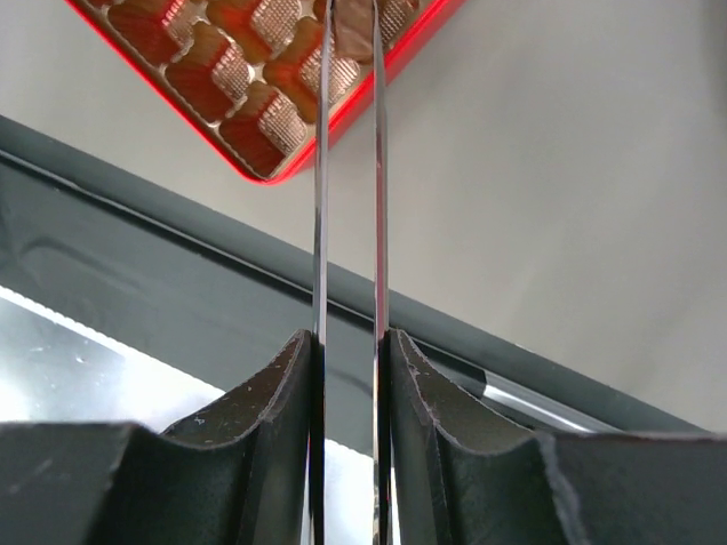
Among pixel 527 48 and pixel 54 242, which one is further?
pixel 54 242

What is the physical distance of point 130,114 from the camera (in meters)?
0.323

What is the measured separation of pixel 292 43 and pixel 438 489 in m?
0.265

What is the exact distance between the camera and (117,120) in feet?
1.074

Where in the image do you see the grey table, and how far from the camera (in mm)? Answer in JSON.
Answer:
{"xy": [569, 170], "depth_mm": 274}

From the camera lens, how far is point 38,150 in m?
0.356

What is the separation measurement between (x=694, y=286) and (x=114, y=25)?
0.384 metres

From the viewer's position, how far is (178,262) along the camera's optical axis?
360 millimetres

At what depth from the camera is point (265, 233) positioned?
34.2 cm

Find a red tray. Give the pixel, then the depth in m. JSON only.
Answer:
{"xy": [270, 176], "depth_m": 0.262}

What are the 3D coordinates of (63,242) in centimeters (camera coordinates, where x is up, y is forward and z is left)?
(2.5, 37.6, 25.4)

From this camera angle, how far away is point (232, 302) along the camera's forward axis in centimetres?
36.3

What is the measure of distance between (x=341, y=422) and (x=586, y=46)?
12.67 inches

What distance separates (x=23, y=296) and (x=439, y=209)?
1.260 ft

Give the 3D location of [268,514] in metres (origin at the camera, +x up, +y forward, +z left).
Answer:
(-0.035, 0.064, 0.014)

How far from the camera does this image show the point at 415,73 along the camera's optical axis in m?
0.273

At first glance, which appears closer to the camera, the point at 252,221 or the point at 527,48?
the point at 527,48

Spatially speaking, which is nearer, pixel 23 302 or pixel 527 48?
pixel 527 48

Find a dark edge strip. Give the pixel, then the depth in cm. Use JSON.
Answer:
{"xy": [208, 248], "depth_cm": 36.1}

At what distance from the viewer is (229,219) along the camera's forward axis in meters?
0.344
